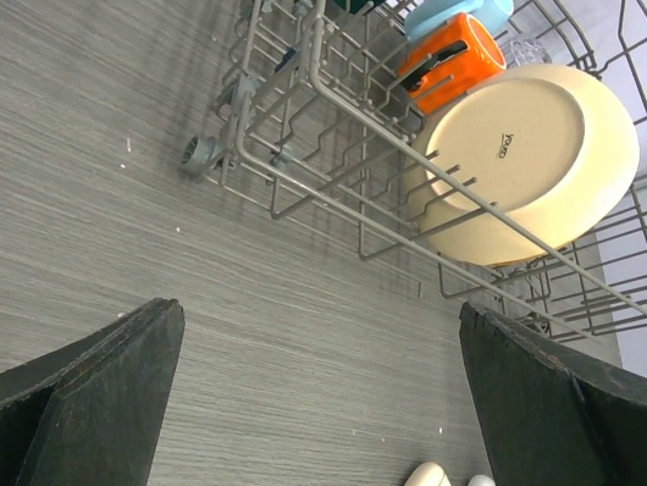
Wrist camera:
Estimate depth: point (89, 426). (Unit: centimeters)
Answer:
Maybe 9.1 cm.
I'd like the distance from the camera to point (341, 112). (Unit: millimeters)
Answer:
Maybe 498 mm.
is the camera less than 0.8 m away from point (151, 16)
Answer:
Yes
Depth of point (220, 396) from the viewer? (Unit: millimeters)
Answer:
The depth is 316 mm.
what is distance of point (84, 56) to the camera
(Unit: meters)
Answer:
Around 0.330 m.
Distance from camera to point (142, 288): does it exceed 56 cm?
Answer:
No
